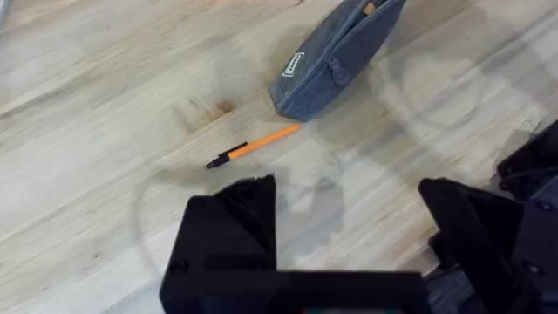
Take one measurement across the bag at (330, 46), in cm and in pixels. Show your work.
Real size ~ 8.0 cm
Endpoints: (313, 30), (358, 72)
Size in the image = sqrt((358 - 313)**2 + (72 - 30)**2) = 62 px
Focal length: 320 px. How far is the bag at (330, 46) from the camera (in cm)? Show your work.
Depth = focal length * real size / size in the image = 320 * 8.0 / 62 = 41.3 cm
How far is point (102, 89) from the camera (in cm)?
41.9
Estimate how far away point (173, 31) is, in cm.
44.2
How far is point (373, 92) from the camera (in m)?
0.489
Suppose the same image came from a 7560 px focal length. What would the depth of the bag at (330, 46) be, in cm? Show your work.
Depth = focal length * real size / size in the image = 7560 * 8.0 / 62 = 975.5 cm
